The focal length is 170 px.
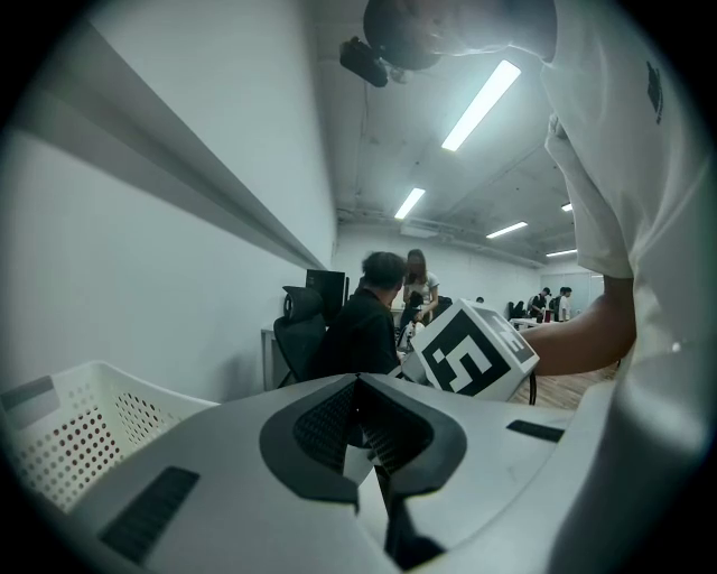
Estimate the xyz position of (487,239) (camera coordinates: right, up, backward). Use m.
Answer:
(4.564, 1.753, -5.062)

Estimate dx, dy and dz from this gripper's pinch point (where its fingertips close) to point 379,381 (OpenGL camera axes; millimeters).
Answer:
(5, -6, 11)

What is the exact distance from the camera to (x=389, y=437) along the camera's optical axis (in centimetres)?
7.2

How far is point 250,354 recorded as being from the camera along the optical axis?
0.968 meters

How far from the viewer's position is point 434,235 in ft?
16.597

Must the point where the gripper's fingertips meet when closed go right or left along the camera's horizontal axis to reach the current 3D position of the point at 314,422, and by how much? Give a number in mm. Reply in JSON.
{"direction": "left", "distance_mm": 29}

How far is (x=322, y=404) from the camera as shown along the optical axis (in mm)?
72

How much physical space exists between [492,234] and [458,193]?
241.0 cm

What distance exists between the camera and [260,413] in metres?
0.055

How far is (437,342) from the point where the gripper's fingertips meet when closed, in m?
0.053

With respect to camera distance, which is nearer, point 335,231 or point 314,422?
point 314,422

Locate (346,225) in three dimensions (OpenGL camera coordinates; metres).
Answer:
(-0.387, 1.930, -5.023)

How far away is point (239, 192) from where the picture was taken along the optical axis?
609 millimetres

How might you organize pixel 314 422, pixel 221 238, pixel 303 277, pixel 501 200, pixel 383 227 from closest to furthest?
pixel 314 422, pixel 221 238, pixel 303 277, pixel 501 200, pixel 383 227

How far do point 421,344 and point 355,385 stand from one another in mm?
64

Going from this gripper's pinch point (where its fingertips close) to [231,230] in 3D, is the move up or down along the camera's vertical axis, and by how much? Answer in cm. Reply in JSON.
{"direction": "up", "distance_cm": 35.7}

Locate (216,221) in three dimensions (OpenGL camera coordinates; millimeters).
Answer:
(-657, 310, -616)

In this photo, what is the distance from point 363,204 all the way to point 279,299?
12.171ft

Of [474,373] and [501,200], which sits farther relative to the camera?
[501,200]

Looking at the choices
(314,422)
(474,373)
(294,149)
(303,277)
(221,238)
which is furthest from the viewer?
(303,277)

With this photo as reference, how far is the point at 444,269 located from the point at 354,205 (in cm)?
346.0

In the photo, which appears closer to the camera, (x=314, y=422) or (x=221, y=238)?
(x=314, y=422)

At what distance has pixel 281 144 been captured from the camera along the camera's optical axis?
0.808 m

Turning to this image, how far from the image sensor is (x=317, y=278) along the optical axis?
150.4 centimetres

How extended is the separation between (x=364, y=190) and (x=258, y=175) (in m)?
3.465

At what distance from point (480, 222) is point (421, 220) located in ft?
6.322

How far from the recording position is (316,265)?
282.2 cm
